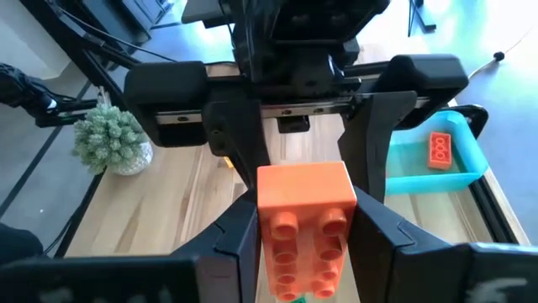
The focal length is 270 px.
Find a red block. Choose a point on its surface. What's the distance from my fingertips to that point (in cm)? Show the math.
Where the fingertips would meet: pixel (300, 198), depth ≈ 10.9 cm
Red block: pixel (438, 147), depth ≈ 47.3 cm
Ahead = object depth - fingertip depth = 47.3 - 10.9 = 36.4 cm
Right of the fingertips ≈ 27.5 cm
Down from the fingertips ≈ -2.6 cm
Distance = sqrt(ahead^2 + right^2 + down^2) = sqrt(36.4^2 + 27.5^2 + (-2.6)^2) = 45.7 cm
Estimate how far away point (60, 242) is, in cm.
52.9
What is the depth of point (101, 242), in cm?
50.6
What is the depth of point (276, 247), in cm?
10.0
